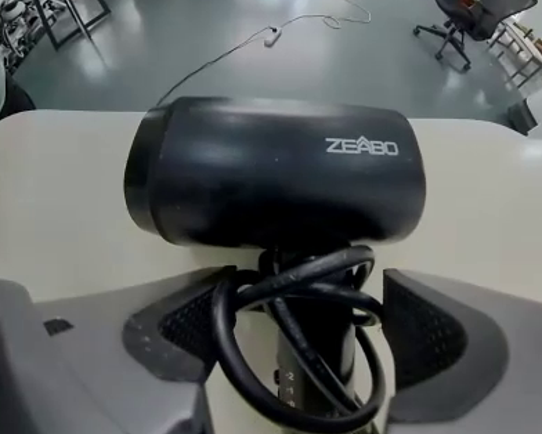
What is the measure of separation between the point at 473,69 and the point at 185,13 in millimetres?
2903

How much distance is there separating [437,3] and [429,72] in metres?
0.72

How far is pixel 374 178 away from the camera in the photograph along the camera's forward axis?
88 mm

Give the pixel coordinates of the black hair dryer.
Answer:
[273, 172]

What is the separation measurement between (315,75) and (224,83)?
573 millimetres

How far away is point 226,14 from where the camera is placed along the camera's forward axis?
3.943ft

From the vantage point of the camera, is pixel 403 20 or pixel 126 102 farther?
pixel 403 20

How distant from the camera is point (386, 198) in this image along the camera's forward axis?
9.0 cm

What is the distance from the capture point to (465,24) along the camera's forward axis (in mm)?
775

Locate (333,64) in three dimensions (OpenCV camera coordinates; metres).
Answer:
(0.400, -1.008, 1.098)

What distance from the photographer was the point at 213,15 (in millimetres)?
1197

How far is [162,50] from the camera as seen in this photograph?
111.9 cm

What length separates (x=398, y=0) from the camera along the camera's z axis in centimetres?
135.1

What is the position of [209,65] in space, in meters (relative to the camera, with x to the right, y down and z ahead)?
(-0.426, -0.924, 1.086)

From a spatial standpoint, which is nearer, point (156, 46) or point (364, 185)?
point (364, 185)

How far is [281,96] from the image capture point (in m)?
1.04

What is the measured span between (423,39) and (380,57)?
2.699ft

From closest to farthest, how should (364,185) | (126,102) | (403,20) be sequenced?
(364,185) → (126,102) → (403,20)
